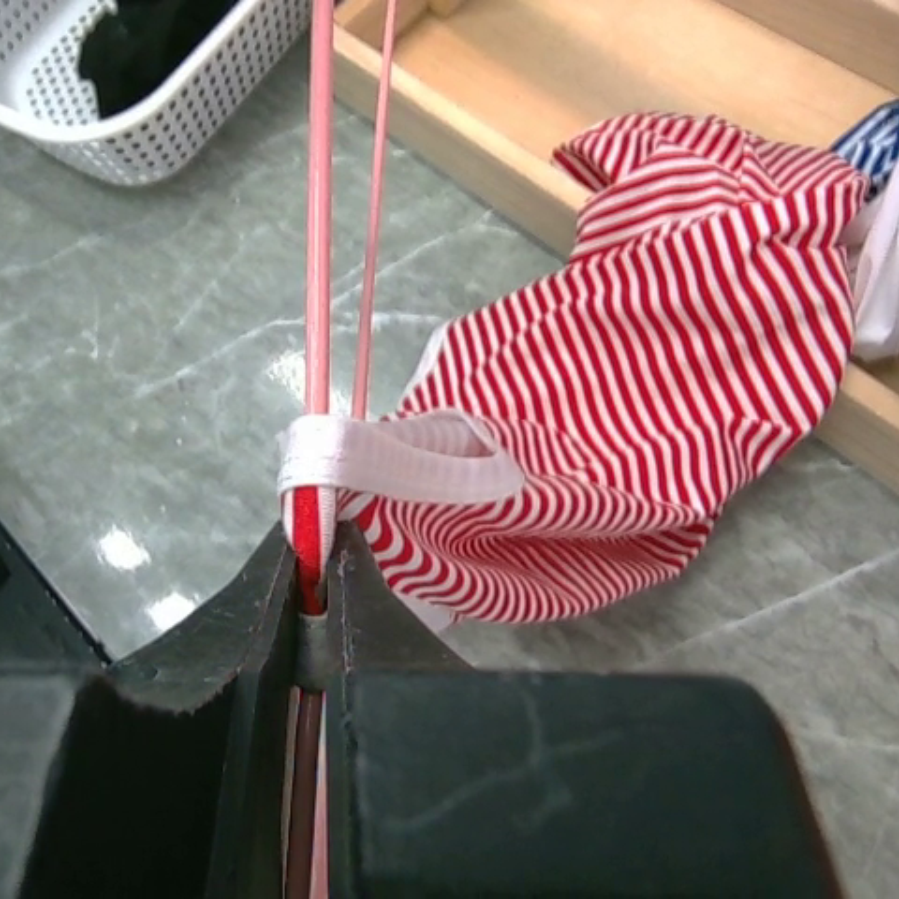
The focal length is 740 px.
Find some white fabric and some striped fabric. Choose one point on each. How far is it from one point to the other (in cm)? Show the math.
White fabric: at (894, 261), depth ≈ 34.1 cm
Striped fabric: at (648, 375), depth ≈ 38.2 cm
Offset across the image ≈ 11.1 cm
Depth offset = 38.2 - 34.1 = 4.1 cm
Straight-line distance = sqrt(offset across the image^2 + depth offset^2) = sqrt(11.1^2 + 4.1^2) = 11.8 cm
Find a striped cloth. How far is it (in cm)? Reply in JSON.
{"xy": [873, 145], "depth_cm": 44.3}
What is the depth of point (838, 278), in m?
0.346
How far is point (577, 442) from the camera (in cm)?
38.4
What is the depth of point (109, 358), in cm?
50.3
